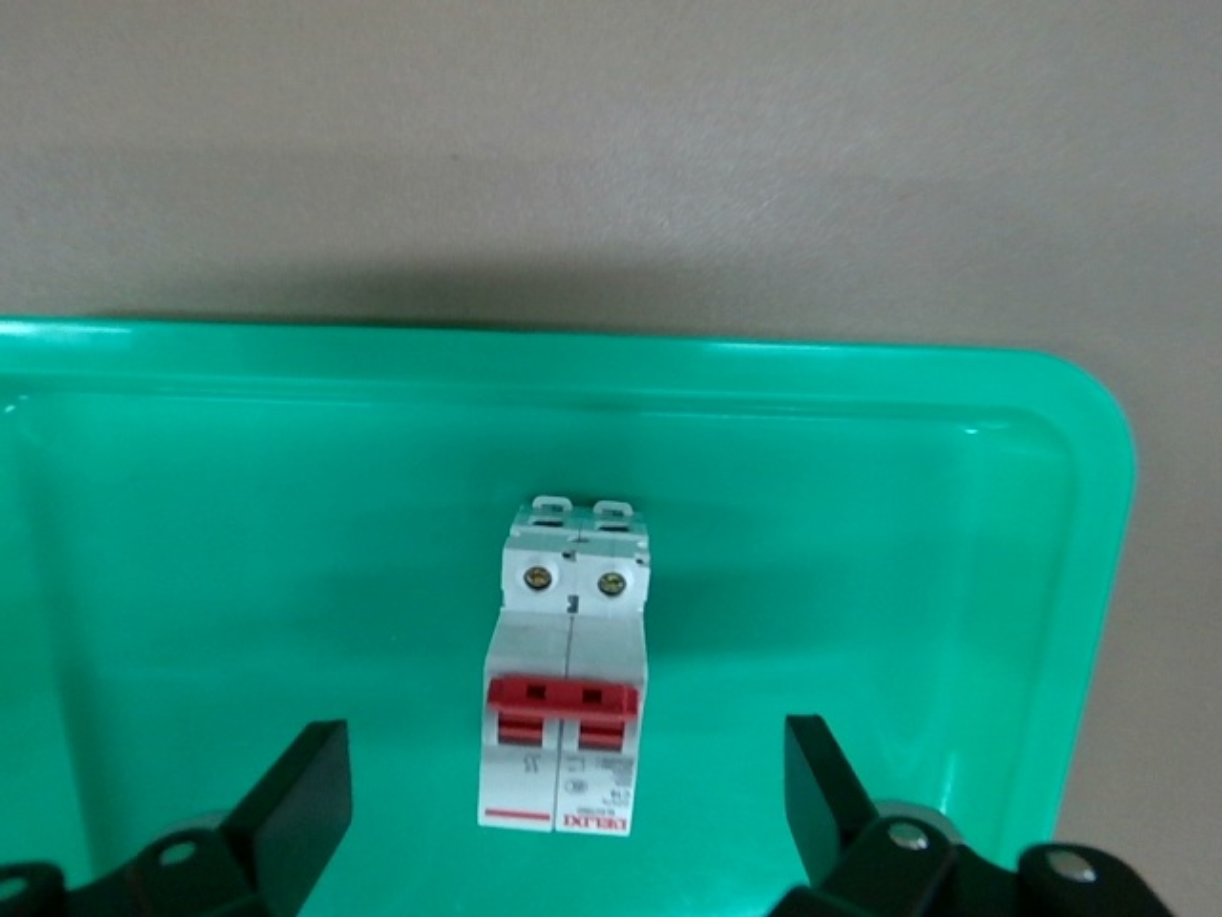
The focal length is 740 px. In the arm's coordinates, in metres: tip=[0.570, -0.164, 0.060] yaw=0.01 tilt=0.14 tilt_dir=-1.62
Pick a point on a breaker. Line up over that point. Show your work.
Breaker: pixel (566, 654)
Where the gripper would land: (566, 730)
Gap right in the image ≈ 0.000 m
Gap up in the image ≈ 0.016 m
Image right, in the arm's axes = (cos(yaw), sin(yaw)) = (cos(0.01), sin(0.01)) = (1.000, 0.010)
Image up, in the arm's axes = (-sin(yaw), cos(yaw)) = (-0.010, 1.000)
Move = gap right × image right + gap up × image up = 0.000 × (1.000, 0.010) + 0.016 × (-0.010, 1.000) = (0.000, 0.016) m
Goal = tip + move = (0.570, -0.164) + (0.000, 0.016) = (0.570, -0.148) m
Distance to move = √(0.000² + 0.016²) = 0.016 m
Lined up already (within 0.02 m)? 0.016 < 0.02, so yes
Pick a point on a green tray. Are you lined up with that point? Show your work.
Green tray: pixel (256, 516)
Where the gripper would land: (566, 730)
Gap right in the image ≈ -0.095 m
Gap up in the image ≈ 0.030 m
Image right, in the arm's axes = (cos(yaw), sin(yaw)) = (cos(0.01), sin(0.01)) = (1.000, 0.010)
Image up, in the arm's axes = (-sin(yaw), cos(yaw)) = (-0.010, 1.000)
Move = gap right × image right + gap up × image up = -0.095 × (1.000, 0.010) + 0.030 × (-0.010, 1.000) = (-0.095, 0.029) m
Goal = tip + move = (0.570, -0.164) + (-0.095, 0.029) = (0.475, -0.135) m
Distance to move = √((-0.095)² + 0.029²) = 0.099 m
Lined up (within 0.02 m)? 0.099 ≥ 0.02, so no
